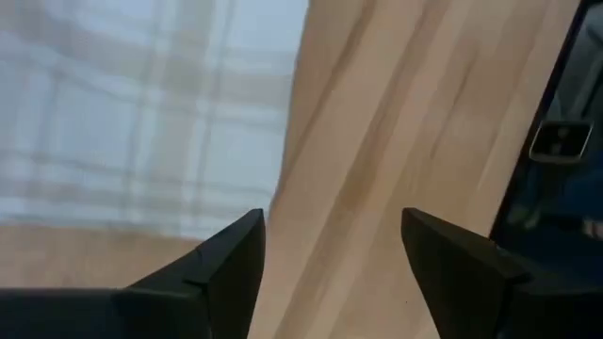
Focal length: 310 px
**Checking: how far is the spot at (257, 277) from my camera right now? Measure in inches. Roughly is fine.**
It's 4 in away.

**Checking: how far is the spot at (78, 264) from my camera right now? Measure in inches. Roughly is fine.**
It's 7 in away.

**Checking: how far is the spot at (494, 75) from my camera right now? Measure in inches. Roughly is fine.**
It's 11 in away.

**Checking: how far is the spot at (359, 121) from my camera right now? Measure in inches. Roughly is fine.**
It's 9 in away.

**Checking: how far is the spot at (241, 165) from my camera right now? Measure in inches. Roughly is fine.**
It's 8 in away.

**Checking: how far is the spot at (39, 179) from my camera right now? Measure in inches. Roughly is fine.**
It's 6 in away.

